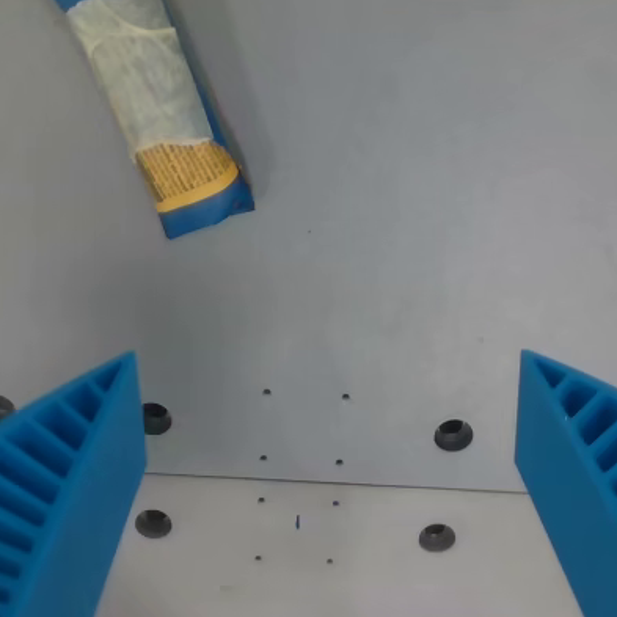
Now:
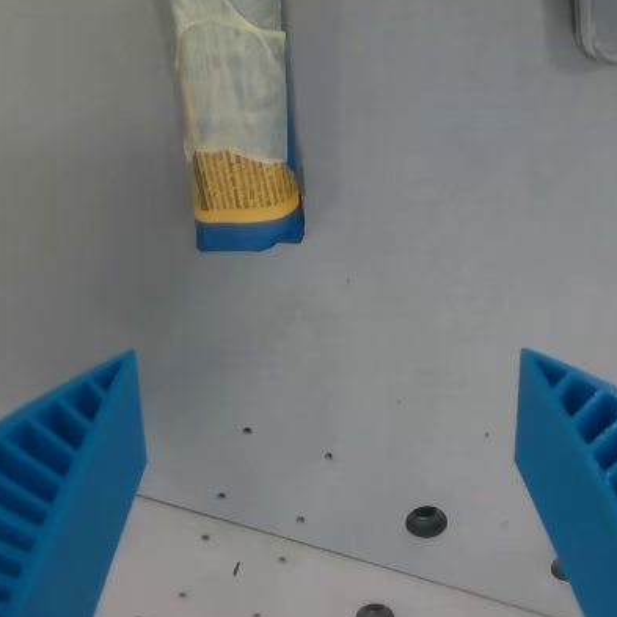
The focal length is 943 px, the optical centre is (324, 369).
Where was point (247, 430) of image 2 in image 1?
[266, 392]
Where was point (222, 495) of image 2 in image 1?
[263, 457]
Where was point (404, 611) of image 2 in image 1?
[460, 525]
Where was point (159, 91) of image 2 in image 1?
[96, 112]
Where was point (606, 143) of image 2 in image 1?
[495, 41]
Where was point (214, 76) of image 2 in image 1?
[127, 81]
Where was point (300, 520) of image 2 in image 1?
[339, 463]
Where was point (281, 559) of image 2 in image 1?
[335, 503]
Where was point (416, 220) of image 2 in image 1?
[350, 160]
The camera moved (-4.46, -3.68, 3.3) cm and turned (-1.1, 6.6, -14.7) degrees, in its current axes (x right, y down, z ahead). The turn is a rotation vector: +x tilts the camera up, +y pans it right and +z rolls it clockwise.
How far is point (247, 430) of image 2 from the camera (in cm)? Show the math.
Match in image 1: (266, 392)
Lens distortion: small
Corrected for the turn = (266, 392) rotated by (1.1, -6.6, 14.7) degrees = (155, 345)
Parallax in x = 155 − 247 = -92 px
Pixels from centre = 155 − 324 = -169 px
Depth = (focal length × move right − pixels from centre × move ahead) / parallax = (943 × (-4.46) − (-169) × 3.3) / (-92) = (-4205.78 − (-557.7)) / (-92) = -3648.08 / (-92) = 39.7 cm
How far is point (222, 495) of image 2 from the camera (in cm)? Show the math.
Match in image 1: (263, 457)
Lens distortion: small
Corrected for the turn = (263, 457) rotated by (1.1, -6.6, 14.7) degrees = (136, 408)
Parallax in y = 408 − 495 = -87 px
Pixels from centre = 408 − 369 = 39 px
Depth = (focal length × move down − pixels from centre × move ahead) / parallax = (943 × (-3.68) − 39 × 3.3) / (-87) = (-3470.24 − 128.7) / (-87) = -3598.94 / (-87) = 41.4 cm
